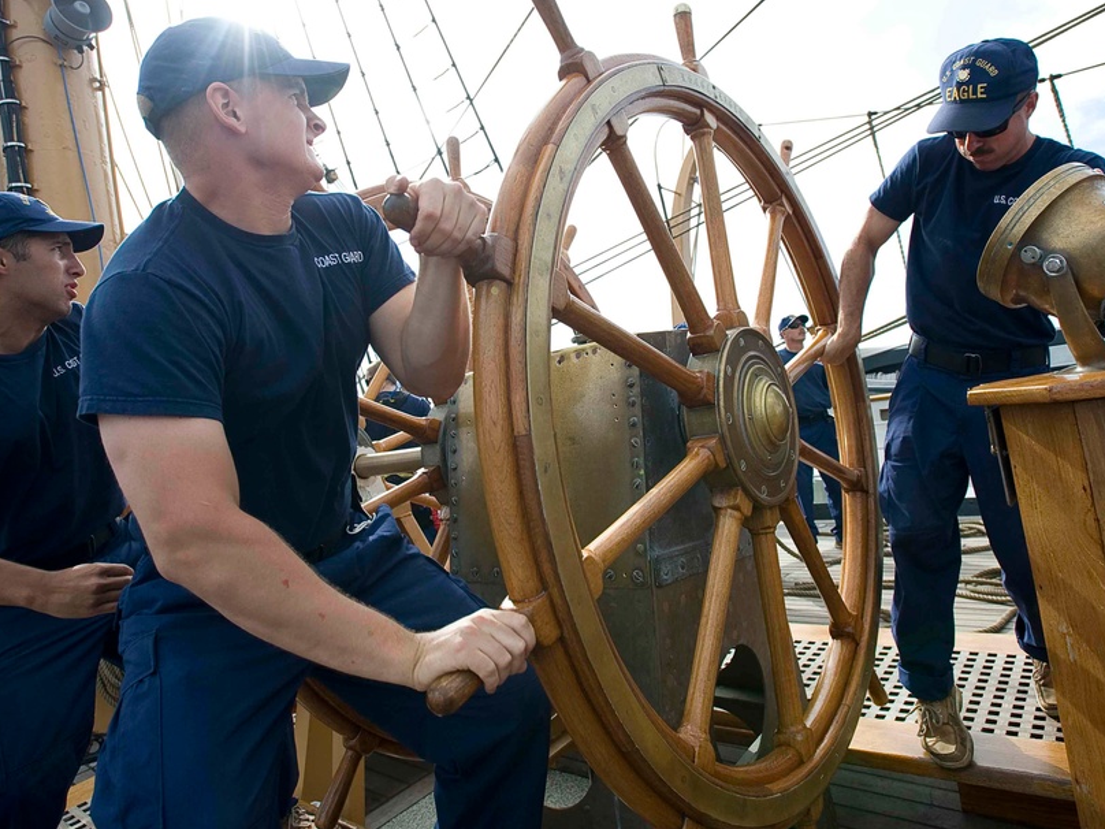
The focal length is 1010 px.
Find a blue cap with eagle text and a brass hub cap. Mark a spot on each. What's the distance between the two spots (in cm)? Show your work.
Blue cap with eagle text: at (983, 85), depth ~ 163.5 cm
Brass hub cap: at (751, 416), depth ~ 141.0 cm
Gap in the image plane ~ 68.2 cm
Depth gap = 163.5 - 141.0 = 22.5 cm
Distance = sqrt(gap in the image plane**2 + depth gap**2) = sqrt(68.2**2 + 22.5**2) = 71.8 cm
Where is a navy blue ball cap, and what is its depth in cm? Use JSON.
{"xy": [220, 64], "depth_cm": 118.2}
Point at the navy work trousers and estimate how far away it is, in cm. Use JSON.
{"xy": [244, 720], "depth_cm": 112.5}
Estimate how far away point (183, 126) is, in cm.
119.8
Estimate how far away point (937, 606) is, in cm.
170.1
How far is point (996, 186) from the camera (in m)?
1.73
